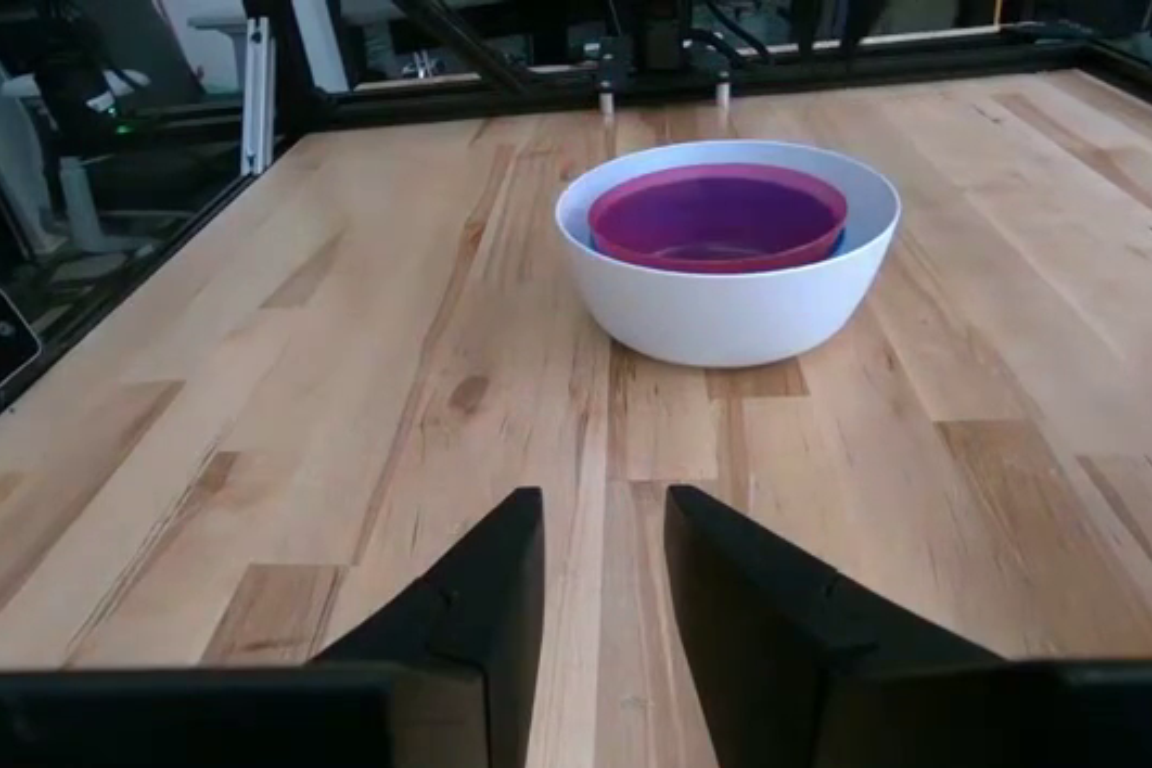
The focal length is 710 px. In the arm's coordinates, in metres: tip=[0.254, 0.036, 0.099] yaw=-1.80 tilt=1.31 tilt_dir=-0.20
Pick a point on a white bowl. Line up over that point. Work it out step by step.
White bowl: pixel (719, 322)
Spot straight below the gripper: below the picture
Gap right in the picture: about 0.054 m
Gap up in the picture: about 0.182 m
Picture right, in the arm's axes = (cos(yaw), sin(yaw)) = (cos(-1.80), sin(-1.80)) = (-0.227, -0.974)
Picture up, in the arm's axes = (-sin(yaw), cos(yaw)) = (0.974, -0.227)
Move = gap right * picture right + gap up * picture up = 0.054 * (-0.227, -0.974) + 0.182 * (0.974, -0.227) = (0.165, -0.094) m
Target = tip + move = (0.254, 0.036) + (0.165, -0.094) = (0.419, -0.058) m
Length of the move = sqrt(0.165^2 + (-0.094)^2) = 0.190 m
Lined up before moving (within 0.02 m)? 0.190 >= 0.02, so no
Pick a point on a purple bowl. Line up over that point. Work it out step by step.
Purple bowl: pixel (695, 218)
Spot straight below the gripper: below the picture
Gap right in the picture: about 0.064 m
Gap up in the picture: about 0.291 m
Picture right, in the arm's axes = (cos(yaw), sin(yaw)) = (cos(-1.80), sin(-1.80)) = (-0.227, -0.974)
Picture up, in the arm's axes = (-sin(yaw), cos(yaw)) = (0.974, -0.227)
Move = gap right * picture right + gap up * picture up = 0.064 * (-0.227, -0.974) + 0.291 * (0.974, -0.227) = (0.269, -0.128) m
Target = tip + move = (0.254, 0.036) + (0.269, -0.128) = (0.523, -0.092) m
Length of the move = sqrt(0.269^2 + (-0.128)^2) = 0.298 m
Lined up before moving (within 0.02 m)? 0.298 >= 0.02, so no
